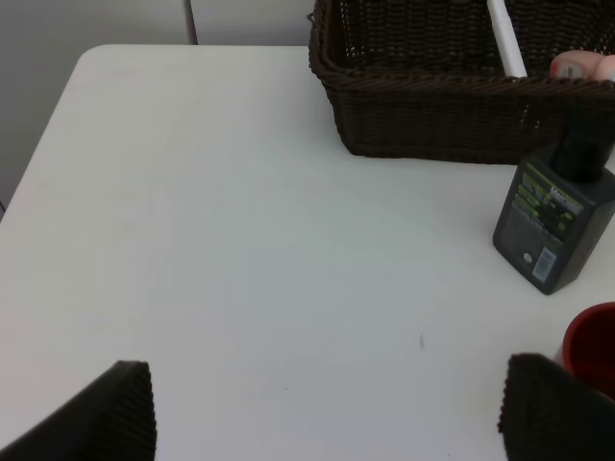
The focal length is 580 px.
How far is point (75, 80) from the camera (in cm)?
60.6
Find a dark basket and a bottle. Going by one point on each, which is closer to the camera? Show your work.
Dark basket: pixel (405, 52), depth ≈ 61.0 cm
Bottle: pixel (558, 210), depth ≈ 38.2 cm
Comparison: 38.2 < 61.0
Closer to the camera: bottle
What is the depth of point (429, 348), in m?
0.41
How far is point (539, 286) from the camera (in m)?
0.43
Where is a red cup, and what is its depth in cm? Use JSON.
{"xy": [588, 350], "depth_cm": 35.1}
